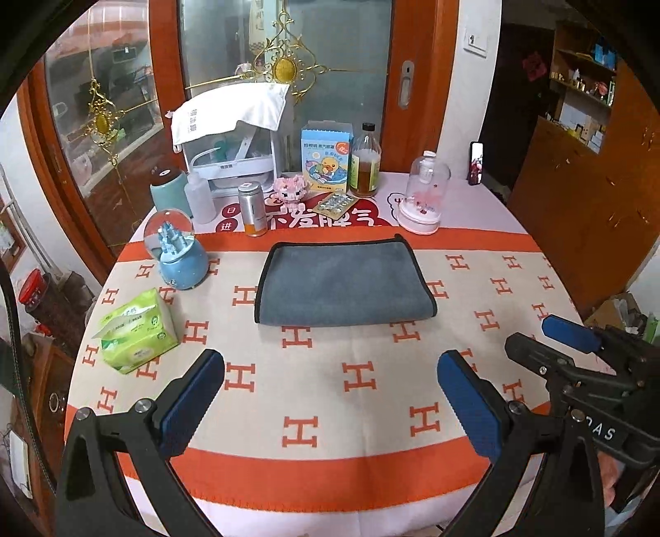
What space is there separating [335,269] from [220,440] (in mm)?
340

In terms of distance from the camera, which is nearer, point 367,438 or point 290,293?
point 367,438

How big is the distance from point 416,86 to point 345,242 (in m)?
0.544

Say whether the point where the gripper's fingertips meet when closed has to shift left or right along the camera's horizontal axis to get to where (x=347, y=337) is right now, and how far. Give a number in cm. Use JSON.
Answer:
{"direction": "right", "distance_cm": 3.0}

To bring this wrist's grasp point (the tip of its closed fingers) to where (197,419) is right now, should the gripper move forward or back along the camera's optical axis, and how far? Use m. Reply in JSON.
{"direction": "back", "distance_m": 0.050}

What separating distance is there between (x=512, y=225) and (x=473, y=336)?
0.465 m

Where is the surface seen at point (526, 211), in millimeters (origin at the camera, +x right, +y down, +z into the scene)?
(1752, -605, 1677)

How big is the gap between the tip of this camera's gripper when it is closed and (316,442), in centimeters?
23.3

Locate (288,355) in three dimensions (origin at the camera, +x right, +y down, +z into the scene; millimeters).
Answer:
(-60, 113, 363)

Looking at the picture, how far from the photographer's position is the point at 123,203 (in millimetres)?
1003

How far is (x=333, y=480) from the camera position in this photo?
0.811ft

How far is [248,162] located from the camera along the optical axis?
1.831 ft

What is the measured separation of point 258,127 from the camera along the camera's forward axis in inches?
19.95

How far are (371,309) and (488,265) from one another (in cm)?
32.2

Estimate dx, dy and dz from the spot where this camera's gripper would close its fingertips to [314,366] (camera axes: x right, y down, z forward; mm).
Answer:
(-21, 90, 223)

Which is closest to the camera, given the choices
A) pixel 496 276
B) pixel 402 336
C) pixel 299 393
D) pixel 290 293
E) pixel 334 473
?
pixel 334 473

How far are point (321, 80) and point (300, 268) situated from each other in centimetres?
55.2

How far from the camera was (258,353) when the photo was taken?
36.3 centimetres

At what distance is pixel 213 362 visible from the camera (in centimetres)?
9.9

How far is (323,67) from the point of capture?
524mm

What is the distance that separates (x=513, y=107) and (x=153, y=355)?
3.408 meters

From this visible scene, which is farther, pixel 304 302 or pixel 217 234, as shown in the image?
pixel 217 234

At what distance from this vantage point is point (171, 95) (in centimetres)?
48.4

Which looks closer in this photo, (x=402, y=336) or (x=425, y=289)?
(x=402, y=336)

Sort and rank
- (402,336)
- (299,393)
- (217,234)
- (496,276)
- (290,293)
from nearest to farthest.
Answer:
(299,393) < (402,336) < (290,293) < (496,276) < (217,234)

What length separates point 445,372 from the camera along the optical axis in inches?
4.02

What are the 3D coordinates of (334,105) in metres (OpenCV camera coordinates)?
(0.018, -0.517, 0.625)
